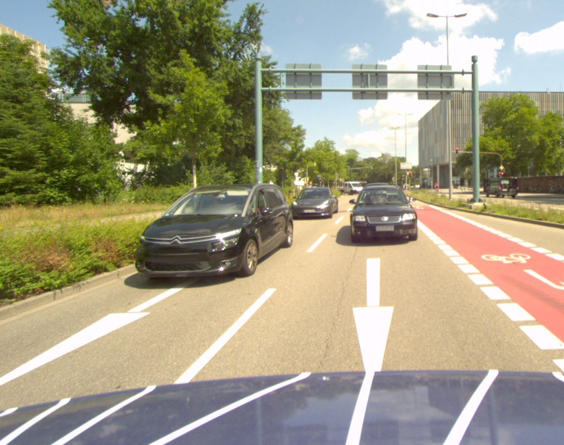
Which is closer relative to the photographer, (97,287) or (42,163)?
(97,287)

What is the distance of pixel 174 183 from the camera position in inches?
1165

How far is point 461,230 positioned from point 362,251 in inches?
165

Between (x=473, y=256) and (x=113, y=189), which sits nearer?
(x=473, y=256)

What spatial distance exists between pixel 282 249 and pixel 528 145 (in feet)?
171

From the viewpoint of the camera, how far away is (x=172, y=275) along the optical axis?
613cm

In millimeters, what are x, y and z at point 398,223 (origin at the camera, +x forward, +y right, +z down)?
(8716, 2941, 35)

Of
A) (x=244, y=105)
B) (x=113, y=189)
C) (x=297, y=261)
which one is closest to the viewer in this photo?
(x=297, y=261)

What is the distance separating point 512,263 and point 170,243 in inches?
242

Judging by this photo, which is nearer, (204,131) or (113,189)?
(204,131)

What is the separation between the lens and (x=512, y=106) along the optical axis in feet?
160

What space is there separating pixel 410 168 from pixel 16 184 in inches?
1794

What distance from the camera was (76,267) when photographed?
686cm

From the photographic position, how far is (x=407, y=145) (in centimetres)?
5230

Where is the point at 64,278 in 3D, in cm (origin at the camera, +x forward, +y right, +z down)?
(641, -302, 78)

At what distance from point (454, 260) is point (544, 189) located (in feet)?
150

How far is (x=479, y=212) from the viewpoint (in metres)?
14.6

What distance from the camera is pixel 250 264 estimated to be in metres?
6.71

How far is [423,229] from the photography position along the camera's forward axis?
11.7 metres

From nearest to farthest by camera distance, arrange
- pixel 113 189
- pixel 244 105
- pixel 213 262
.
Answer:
pixel 213 262, pixel 113 189, pixel 244 105

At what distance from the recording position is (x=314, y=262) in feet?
26.4

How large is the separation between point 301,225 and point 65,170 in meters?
11.9

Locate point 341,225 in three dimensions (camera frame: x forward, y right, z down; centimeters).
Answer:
(1457, 252, 11)
